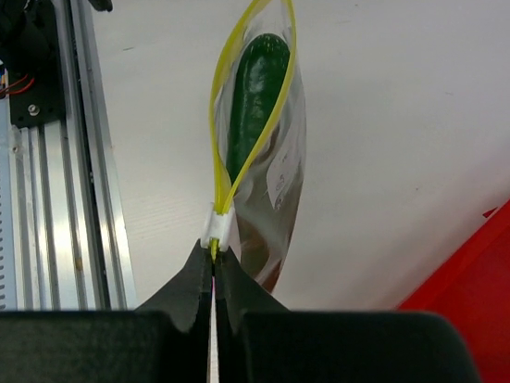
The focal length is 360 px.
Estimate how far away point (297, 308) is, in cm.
35.6
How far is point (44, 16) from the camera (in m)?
0.50
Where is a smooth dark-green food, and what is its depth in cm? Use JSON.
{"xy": [252, 102], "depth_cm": 14.2}
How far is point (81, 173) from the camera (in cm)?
43.3
